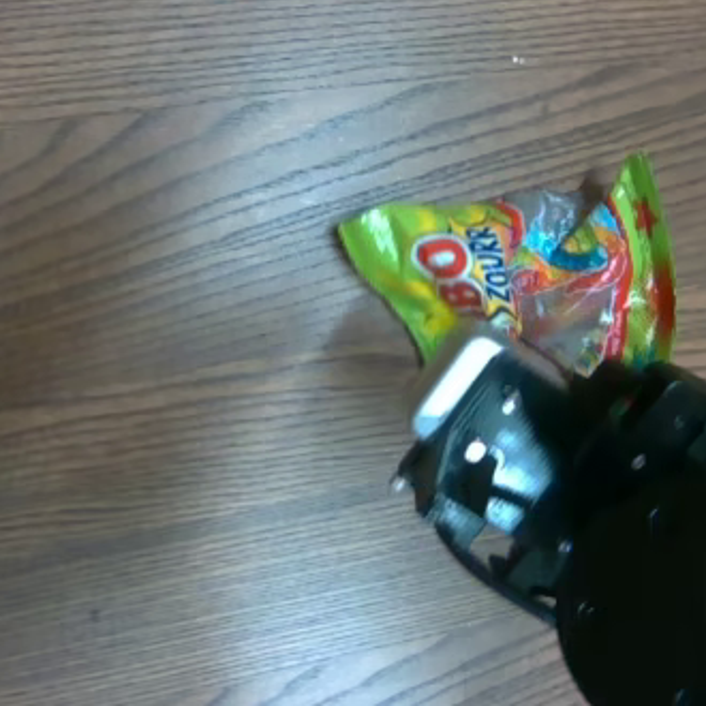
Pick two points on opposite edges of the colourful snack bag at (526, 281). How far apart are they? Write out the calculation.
True span: about 14.4 cm
Endpoints: (393, 308), (668, 253)
Span in pixels = sqrt((668 - 393)^2 + (308 - 253)^2) = 280 px
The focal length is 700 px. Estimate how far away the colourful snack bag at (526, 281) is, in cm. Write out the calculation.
Depth = focal length * true span / span in pixels = 700 * 14.4 / 280 = 36.0 cm
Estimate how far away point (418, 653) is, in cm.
36.9
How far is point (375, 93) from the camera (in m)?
0.327
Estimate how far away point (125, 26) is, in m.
0.302
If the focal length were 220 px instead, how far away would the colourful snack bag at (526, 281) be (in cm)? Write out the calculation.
Depth = focal length * true span / span in pixels = 220 * 14.4 / 280 = 11.3 cm
